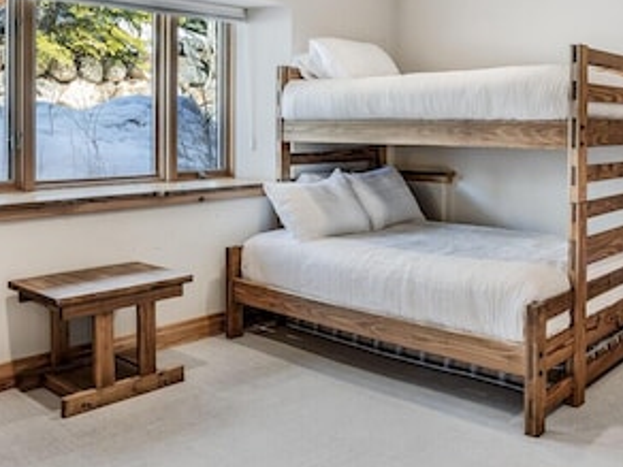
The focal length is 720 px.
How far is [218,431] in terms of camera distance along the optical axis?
2.78 m

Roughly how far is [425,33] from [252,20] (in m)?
1.12

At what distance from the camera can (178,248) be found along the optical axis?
3786 millimetres

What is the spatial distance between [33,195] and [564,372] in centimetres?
251

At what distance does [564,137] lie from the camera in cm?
281

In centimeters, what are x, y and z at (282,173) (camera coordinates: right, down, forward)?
(-16, -35, 415)

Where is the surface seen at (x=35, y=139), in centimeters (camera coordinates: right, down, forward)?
(-135, -47, 362)

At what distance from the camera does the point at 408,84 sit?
336 cm

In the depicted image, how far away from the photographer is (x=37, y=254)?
3.29 m

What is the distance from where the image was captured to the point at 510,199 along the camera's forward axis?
4.17 m

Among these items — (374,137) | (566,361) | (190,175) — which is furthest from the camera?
(190,175)

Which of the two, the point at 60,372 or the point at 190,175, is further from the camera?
the point at 190,175

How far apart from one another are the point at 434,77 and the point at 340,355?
1436 millimetres

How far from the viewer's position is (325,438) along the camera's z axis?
2697mm

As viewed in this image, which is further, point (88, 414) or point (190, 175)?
point (190, 175)

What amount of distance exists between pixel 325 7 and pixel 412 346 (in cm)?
221

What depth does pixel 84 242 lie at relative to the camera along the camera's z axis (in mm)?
3436

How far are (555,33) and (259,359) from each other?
7.83 feet

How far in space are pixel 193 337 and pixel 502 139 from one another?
75.5 inches

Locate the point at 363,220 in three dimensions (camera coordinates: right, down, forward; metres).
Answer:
(0.29, -0.08, 3.93)

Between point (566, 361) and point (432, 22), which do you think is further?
point (432, 22)

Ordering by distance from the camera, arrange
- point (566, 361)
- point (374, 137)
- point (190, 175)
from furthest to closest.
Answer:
1. point (190, 175)
2. point (374, 137)
3. point (566, 361)

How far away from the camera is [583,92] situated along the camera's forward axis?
8.98ft
